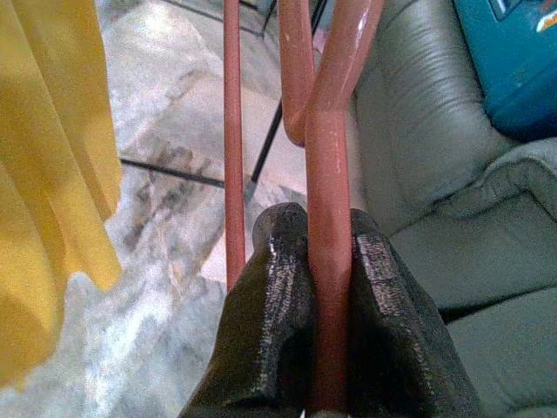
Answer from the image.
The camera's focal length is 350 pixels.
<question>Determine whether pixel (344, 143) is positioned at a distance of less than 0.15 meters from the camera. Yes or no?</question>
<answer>yes</answer>
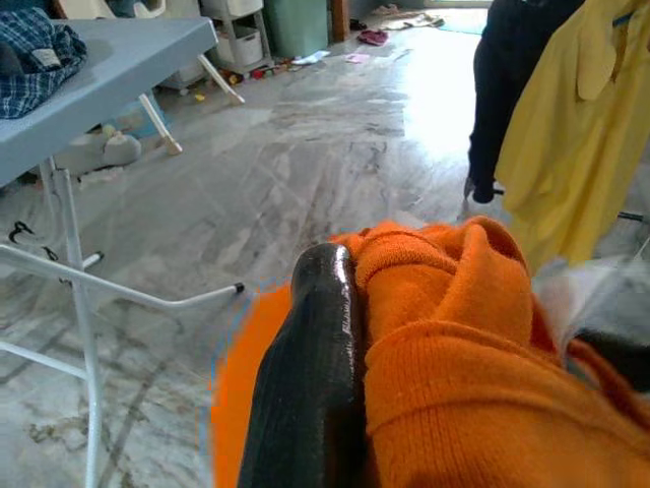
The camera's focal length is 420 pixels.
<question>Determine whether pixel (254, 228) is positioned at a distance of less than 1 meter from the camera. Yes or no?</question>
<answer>no</answer>
